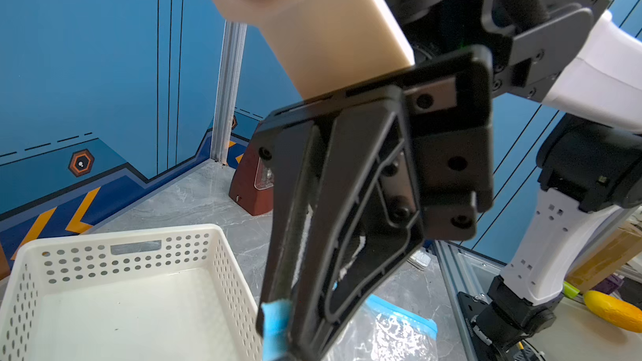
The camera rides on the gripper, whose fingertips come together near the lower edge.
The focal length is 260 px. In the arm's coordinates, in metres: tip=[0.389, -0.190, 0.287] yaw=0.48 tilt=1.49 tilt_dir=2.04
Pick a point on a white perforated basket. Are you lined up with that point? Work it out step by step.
White perforated basket: pixel (116, 249)
Where the gripper would land if it went straight down: (282, 360)
Error right in the image ~ -0.209 m
Error up in the image ~ 0.262 m
Image right, in the arm's axes = (cos(yaw), sin(yaw)) = (cos(0.48), sin(0.48)) = (0.887, 0.462)
Image up, in the arm's axes = (-sin(yaw), cos(yaw)) = (-0.462, 0.887)
Move = error right * image right + error up * image up = -0.209 * (0.887, 0.462) + 0.262 * (-0.462, 0.887) = (-0.306, 0.136) m
Goal = tip + move = (0.389, -0.190) + (-0.306, 0.136) = (0.083, -0.054) m
Distance to move = sqrt((-0.306)**2 + 0.136**2) = 0.335 m
Lined up (within 0.02 m)? 0.335 >= 0.02, so no
